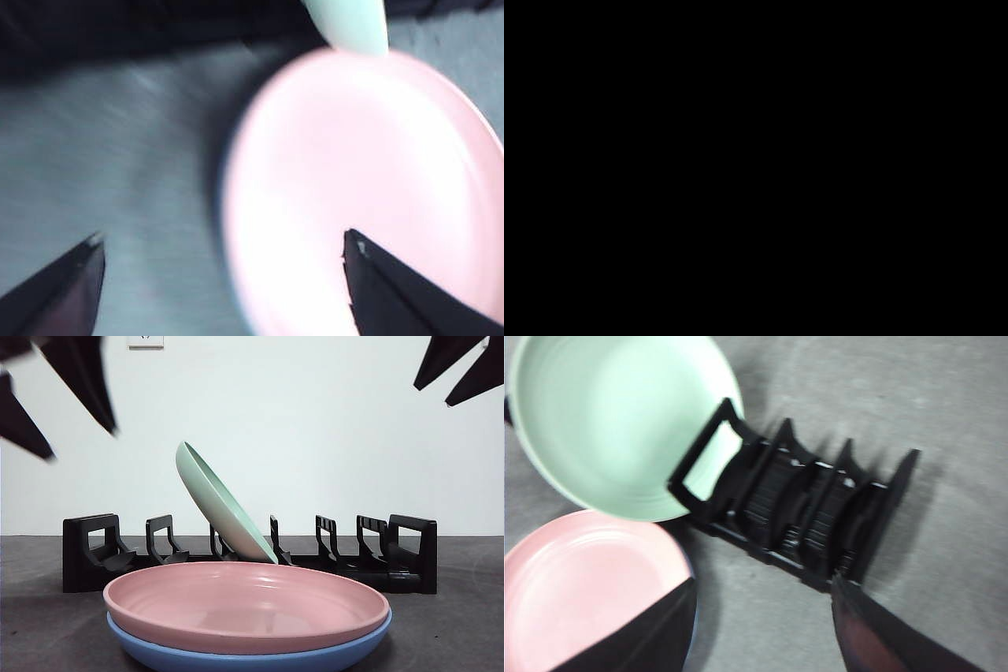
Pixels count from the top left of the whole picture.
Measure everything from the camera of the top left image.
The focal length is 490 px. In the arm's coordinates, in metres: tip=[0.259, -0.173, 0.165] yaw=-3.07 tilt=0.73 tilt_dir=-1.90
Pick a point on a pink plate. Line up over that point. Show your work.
Pink plate: pixel (381, 214)
Spot straight below the gripper: (135, 266)
Error right in the image ≈ 0.150 m
Error up in the image ≈ 0.031 m
Image right, in the arm's axes = (cos(yaw), sin(yaw)) = (cos(-3.07), sin(-3.07)) = (-0.997, -0.072)
Image up, in the arm's axes = (-sin(yaw), cos(yaw)) = (0.072, -0.997)
Move = error right × image right + error up × image up = 0.150 × (-0.997, -0.072) + 0.031 × (0.072, -0.997) = (-0.147, -0.042) m
Goal = tip + move = (0.259, -0.173) + (-0.147, -0.042) = (0.112, -0.215) m
Length of the move = √((-0.147)² + (-0.042)²) = 0.153 m
Lined up to begin with (within 0.02 m)? 0.153 ≥ 0.02, so no
